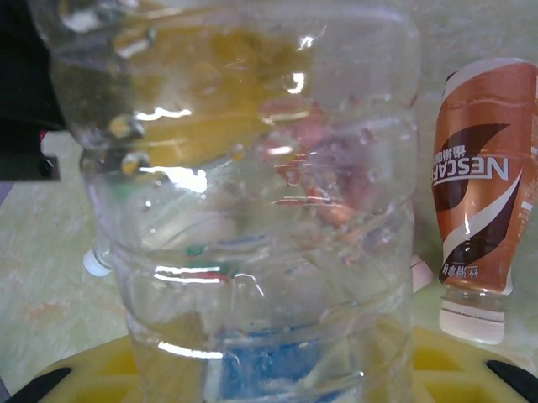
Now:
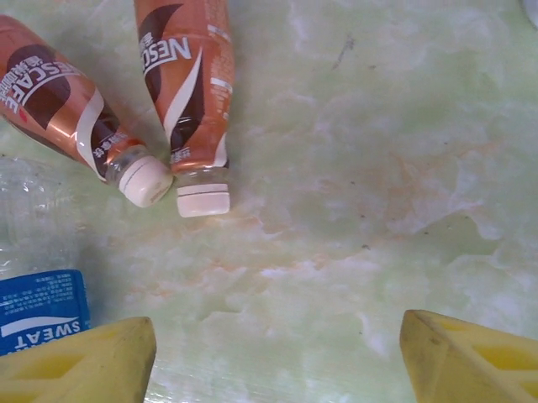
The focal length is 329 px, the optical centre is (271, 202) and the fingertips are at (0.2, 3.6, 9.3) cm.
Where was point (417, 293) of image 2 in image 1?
out of view
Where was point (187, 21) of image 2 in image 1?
[511, 141]
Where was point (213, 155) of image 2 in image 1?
[503, 283]
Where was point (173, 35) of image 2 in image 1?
[493, 154]
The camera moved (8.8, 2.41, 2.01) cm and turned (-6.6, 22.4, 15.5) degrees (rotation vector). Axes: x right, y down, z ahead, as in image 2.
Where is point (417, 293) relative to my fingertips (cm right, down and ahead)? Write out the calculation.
Match in image 1: out of view, so can't triangulate
Depth ≈ 19.4 cm
Right of the camera ≈ 8.7 cm
Down from the camera ≈ 5.5 cm
From the fingertips = (right, down, depth) − fingertips = (8.7, 5.5, 19.4) − (0.2, 3.6, 9.3) = (8.5, 1.9, 10.1) cm
Would the fingertips close on that exact spot? no
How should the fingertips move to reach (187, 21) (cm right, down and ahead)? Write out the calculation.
Match in image 1: (511, 141)
Lens distortion: small
With the camera's turn undone = (511, 141) rotated by (6.6, -22.4, -15.5) degrees = (332, 76)
Parallax in x = 332 − 187 = 145 px
Pixels from centre = 332 − 271 = 61 px
Depth = (focal length × move right − pixels from centre × move ahead) / parallax = (329 × 8.8 − 61 × 2.01) / 145 = (2895.2 − 122.61) / 145 = 2772.59 / 145 = 19.1 cm
Right of the camera ≈ -5.0 cm
Down from the camera ≈ -10.6 cm
From the fingertips = (right, down, depth) − fingertips = (-5.0, -10.6, 19.1) − (0.2, 3.6, 9.3) = (-5.2, -14.2, 9.8) cm
Would the fingertips close on that exact spot? no
